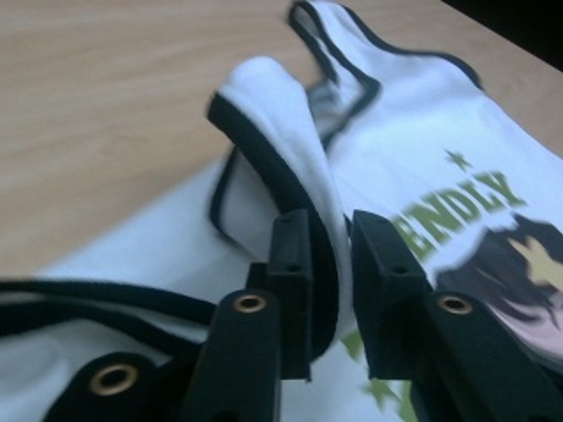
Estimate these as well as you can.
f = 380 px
viewer distance to point (x=438, y=67)	0.27 m
point (x=405, y=143) camera range	0.24 m
distance camera to point (x=21, y=181)	0.15 m
point (x=21, y=181) / point (x=129, y=27) distance	0.15 m
